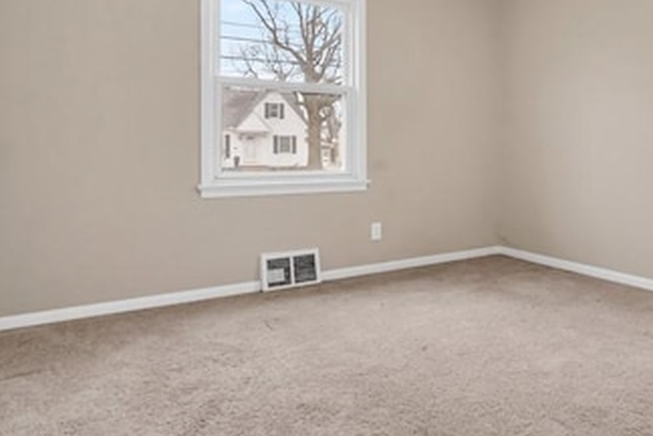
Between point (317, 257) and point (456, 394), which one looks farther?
point (317, 257)

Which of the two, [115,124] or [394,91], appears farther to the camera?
[394,91]

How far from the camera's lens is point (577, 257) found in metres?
3.99

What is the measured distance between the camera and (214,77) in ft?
11.8

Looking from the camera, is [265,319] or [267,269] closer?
[265,319]

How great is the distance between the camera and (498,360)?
2.46 m

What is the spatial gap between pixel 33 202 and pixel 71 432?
5.10 feet

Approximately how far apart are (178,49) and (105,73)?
42 cm

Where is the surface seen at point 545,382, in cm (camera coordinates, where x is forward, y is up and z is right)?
(219, -67, 90)

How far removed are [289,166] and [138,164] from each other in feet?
3.19

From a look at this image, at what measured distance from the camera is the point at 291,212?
3929mm

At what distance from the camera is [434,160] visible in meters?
4.42

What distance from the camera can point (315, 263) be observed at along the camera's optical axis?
398 cm

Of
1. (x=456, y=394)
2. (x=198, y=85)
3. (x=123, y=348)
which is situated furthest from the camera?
(x=198, y=85)

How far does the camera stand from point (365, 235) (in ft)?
13.8

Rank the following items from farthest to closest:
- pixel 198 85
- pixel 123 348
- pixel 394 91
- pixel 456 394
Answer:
1. pixel 394 91
2. pixel 198 85
3. pixel 123 348
4. pixel 456 394

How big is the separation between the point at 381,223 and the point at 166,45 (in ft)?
6.34

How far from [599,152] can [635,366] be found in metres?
1.95

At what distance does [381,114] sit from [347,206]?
763mm

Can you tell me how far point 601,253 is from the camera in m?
3.76

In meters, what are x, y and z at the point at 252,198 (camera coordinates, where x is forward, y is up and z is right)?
(3.80, 0.15, -0.45)

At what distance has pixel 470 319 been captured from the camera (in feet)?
10.0

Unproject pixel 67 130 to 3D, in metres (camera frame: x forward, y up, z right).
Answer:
(3.29, 0.50, -1.37)
